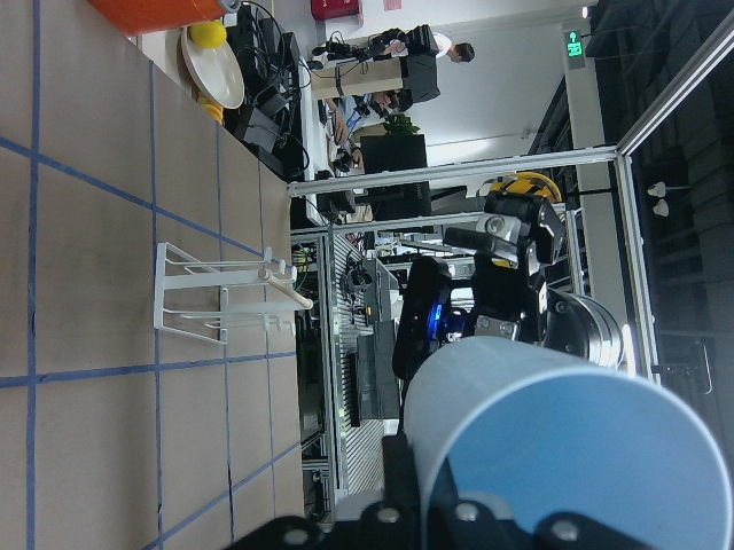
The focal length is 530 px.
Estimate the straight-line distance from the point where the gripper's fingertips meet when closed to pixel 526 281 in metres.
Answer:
0.118

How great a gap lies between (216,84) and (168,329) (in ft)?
2.018

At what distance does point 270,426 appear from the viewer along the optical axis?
4.026 feet

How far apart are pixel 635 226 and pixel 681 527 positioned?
1361 millimetres

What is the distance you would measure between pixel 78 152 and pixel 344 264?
5.616ft

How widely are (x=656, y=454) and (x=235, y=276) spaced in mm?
698

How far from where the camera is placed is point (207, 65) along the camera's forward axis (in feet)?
3.742

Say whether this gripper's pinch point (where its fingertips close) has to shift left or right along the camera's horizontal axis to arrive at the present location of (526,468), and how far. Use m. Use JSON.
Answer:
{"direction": "right", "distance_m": 0.044}

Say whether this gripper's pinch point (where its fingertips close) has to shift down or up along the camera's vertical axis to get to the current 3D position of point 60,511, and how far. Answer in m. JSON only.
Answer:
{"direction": "down", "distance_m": 0.193}

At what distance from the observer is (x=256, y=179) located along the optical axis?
50.07 inches

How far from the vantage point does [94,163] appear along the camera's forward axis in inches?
26.48

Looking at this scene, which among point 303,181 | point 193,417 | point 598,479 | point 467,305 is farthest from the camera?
point 303,181

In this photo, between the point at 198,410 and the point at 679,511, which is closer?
the point at 679,511

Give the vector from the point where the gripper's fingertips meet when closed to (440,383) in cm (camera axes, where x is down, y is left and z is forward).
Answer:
(-2.4, -1.0, 0.6)

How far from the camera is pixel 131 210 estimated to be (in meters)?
0.745

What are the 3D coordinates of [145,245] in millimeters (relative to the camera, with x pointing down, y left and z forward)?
(-45, 326, 771)

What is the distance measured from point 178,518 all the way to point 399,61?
6.658 ft

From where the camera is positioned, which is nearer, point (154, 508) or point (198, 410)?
point (154, 508)

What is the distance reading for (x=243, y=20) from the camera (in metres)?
1.268

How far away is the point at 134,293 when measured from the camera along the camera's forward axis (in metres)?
0.738

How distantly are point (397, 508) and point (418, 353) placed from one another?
0.798ft

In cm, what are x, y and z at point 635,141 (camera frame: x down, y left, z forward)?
(-32.2, -63.0, 126.0)

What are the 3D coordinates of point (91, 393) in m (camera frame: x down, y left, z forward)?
(0.139, 0.332, 0.632)

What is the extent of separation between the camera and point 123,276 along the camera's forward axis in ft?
2.342

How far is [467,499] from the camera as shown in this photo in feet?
0.390

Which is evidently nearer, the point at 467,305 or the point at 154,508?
the point at 467,305

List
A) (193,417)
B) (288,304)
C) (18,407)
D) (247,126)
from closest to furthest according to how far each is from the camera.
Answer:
(18,407), (193,417), (288,304), (247,126)
